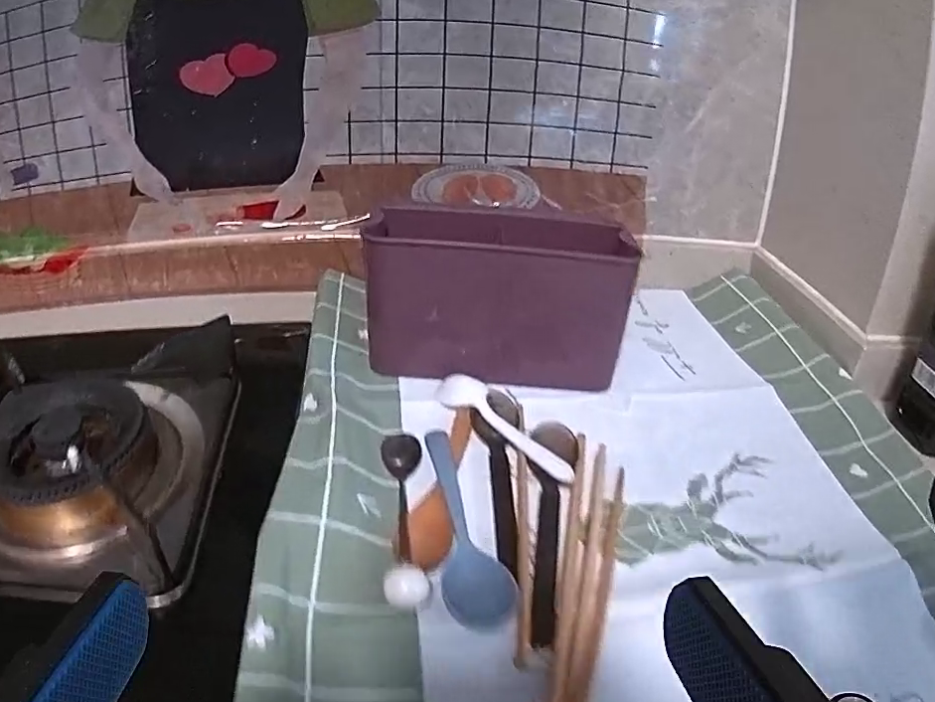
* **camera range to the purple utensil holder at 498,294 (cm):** 39.7
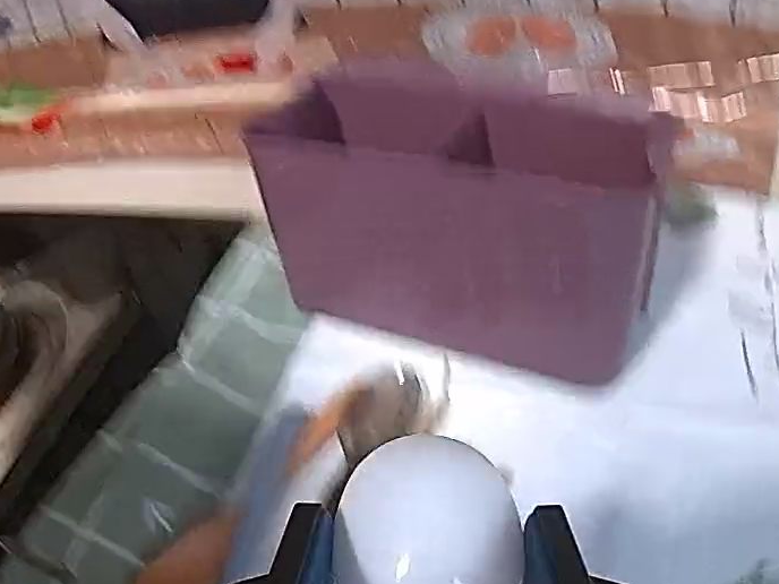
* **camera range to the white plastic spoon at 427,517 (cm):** 11.7
